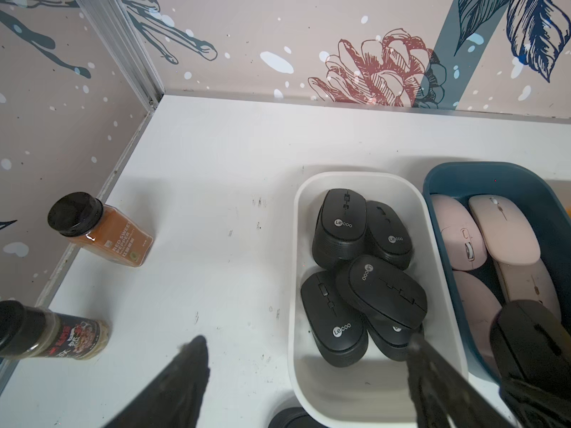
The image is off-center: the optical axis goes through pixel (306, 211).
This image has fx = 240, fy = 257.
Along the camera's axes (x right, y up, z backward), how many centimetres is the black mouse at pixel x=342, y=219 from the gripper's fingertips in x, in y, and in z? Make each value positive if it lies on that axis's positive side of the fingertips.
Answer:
(4.2, 4.0, -18.7)
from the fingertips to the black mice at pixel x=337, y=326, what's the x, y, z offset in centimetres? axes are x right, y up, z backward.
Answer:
(3.4, -6.7, -16.4)
